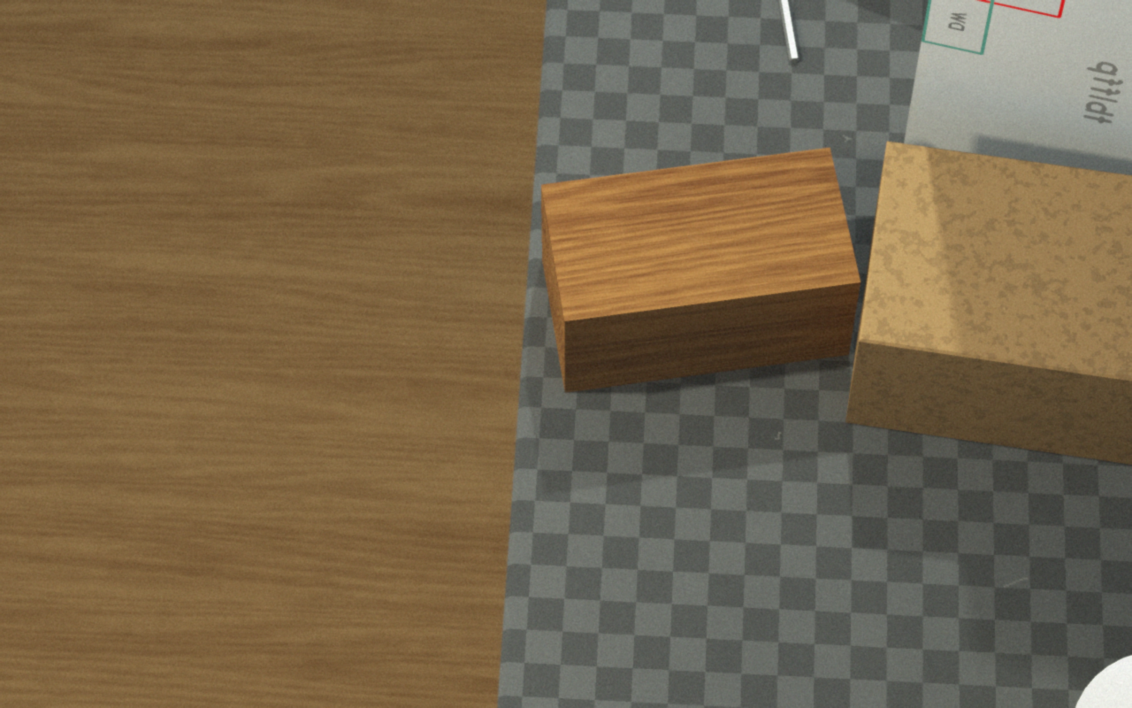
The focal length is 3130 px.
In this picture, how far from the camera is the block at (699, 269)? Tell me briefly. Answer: I'd estimate 101.8 cm.
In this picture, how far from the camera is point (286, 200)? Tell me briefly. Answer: I'd estimate 215.9 cm.
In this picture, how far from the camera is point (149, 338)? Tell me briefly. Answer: I'd estimate 210.7 cm.
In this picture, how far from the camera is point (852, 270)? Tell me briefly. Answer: I'd estimate 101.8 cm.
